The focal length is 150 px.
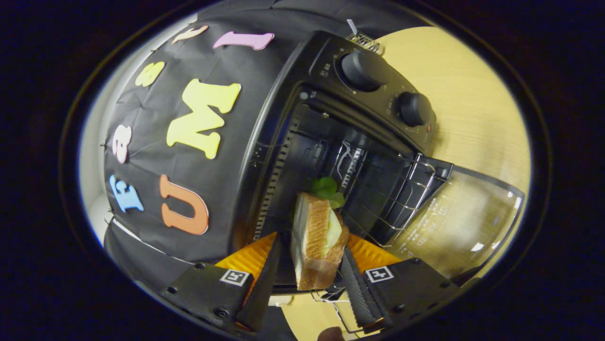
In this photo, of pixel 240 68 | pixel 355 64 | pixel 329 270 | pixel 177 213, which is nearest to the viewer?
pixel 355 64

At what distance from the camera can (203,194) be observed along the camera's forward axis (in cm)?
54.3

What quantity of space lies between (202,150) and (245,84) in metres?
0.352

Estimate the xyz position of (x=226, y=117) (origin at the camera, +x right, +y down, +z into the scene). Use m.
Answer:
(-0.309, -0.260, 0.501)

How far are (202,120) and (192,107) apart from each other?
10.6 centimetres

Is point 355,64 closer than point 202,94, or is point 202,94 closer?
point 355,64

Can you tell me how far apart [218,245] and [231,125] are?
0.627 metres

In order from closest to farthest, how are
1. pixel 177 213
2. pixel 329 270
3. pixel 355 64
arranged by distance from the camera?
1. pixel 355 64
2. pixel 329 270
3. pixel 177 213

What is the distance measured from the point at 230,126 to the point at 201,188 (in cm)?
31.4

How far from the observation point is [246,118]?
0.509 m

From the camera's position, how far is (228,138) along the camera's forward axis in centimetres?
51.8

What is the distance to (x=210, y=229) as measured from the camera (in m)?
0.573

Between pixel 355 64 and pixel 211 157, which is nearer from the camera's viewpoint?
pixel 355 64

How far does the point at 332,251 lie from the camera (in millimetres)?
100

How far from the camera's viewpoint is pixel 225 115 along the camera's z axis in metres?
0.498

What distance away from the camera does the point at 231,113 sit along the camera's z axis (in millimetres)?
500

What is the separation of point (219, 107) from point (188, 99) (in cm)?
20.3

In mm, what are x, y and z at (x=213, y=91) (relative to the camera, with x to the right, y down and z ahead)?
(-388, -407, 466)

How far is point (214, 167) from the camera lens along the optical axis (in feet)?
1.746

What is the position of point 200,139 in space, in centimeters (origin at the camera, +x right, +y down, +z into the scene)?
(-42.9, -17.2, 50.4)

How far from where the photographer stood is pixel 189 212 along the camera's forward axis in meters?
0.545

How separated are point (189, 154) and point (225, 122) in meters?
0.221
